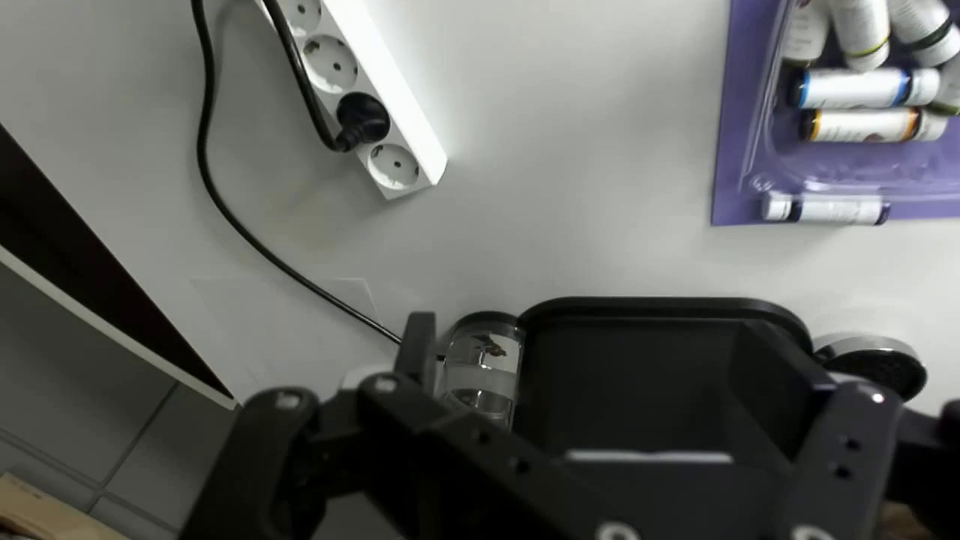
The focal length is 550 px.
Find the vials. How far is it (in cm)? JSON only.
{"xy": [854, 87], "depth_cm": 33.3}
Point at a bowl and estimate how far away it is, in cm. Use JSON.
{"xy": [862, 177], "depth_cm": 39.4}
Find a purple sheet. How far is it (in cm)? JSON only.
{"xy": [727, 162], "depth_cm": 40.6}
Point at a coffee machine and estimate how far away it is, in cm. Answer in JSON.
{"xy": [630, 367], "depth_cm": 47.7}
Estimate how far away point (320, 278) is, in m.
0.57
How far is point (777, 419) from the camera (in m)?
0.14
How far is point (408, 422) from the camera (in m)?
0.10
